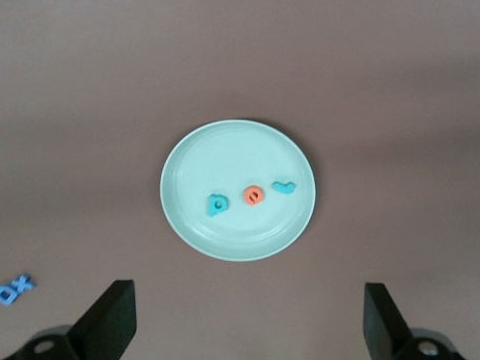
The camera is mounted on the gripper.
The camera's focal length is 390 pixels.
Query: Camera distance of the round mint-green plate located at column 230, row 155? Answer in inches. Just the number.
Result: 19.8
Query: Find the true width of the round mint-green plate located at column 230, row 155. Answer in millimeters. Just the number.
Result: 197
